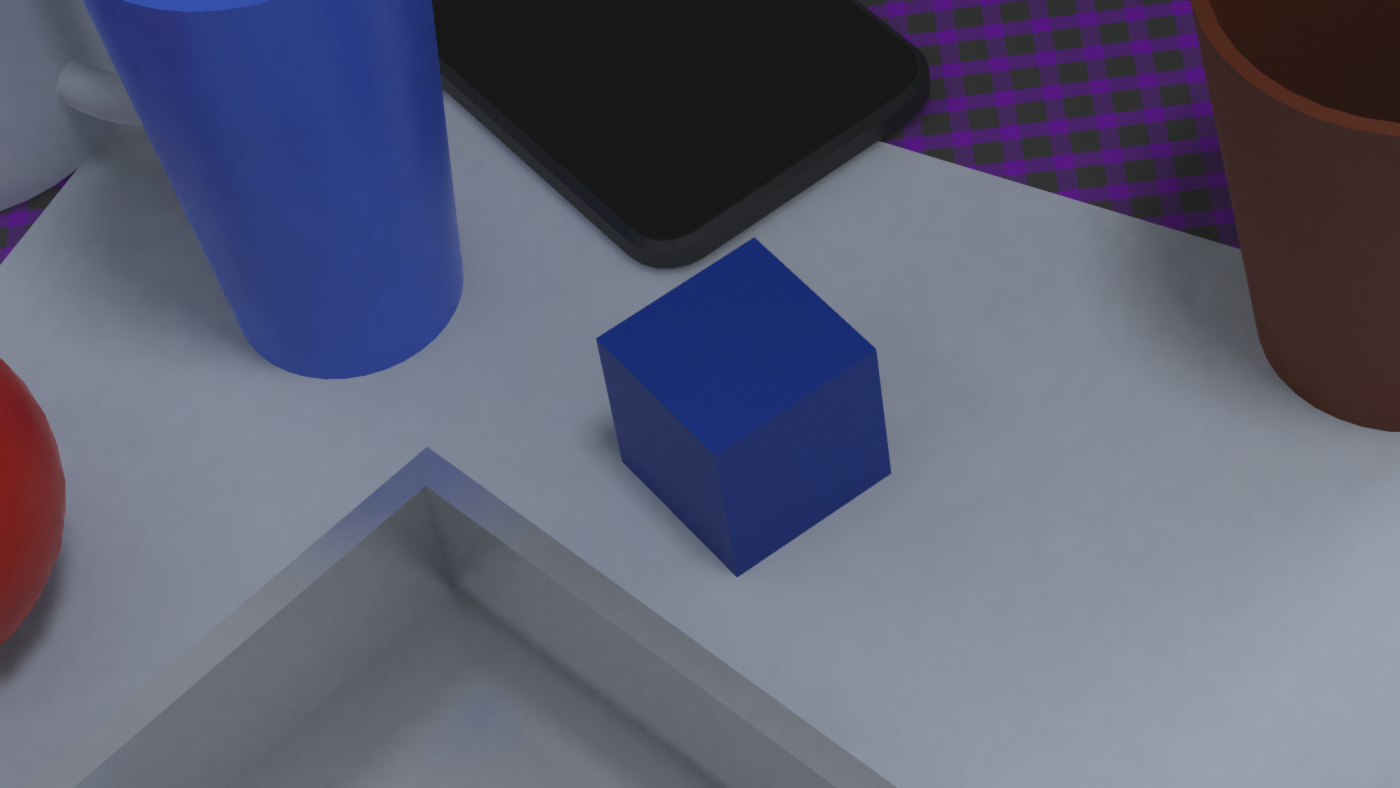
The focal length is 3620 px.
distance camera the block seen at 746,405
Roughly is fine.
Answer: 65 cm
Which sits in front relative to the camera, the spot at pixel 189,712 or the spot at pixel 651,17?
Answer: the spot at pixel 189,712
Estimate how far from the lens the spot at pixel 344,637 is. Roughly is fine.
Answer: 65 cm
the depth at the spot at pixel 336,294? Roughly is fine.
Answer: 69 cm
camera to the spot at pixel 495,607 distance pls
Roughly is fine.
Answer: 66 cm
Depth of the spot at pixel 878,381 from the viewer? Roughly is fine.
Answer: 66 cm
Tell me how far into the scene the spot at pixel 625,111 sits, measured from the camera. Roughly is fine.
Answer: 73 cm
